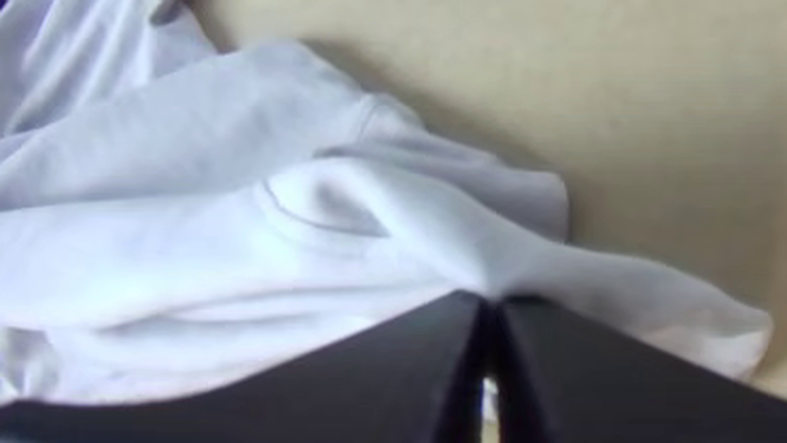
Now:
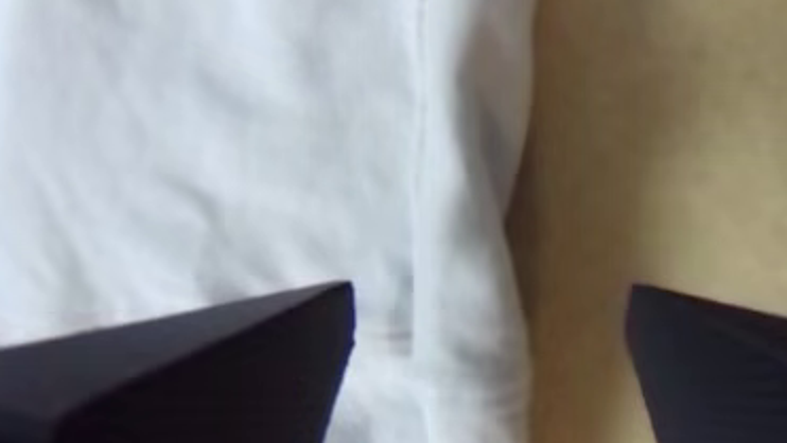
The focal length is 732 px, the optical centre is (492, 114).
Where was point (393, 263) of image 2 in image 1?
hidden
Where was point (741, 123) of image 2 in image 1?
out of view
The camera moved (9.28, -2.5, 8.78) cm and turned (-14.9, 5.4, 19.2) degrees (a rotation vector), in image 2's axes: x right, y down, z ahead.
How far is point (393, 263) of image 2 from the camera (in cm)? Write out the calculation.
In image 1: hidden, so can't triangulate
Depth ≈ 16.2 cm
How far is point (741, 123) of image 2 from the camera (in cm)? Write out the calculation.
In image 1: out of view, so can't triangulate
Depth ≈ 14.6 cm
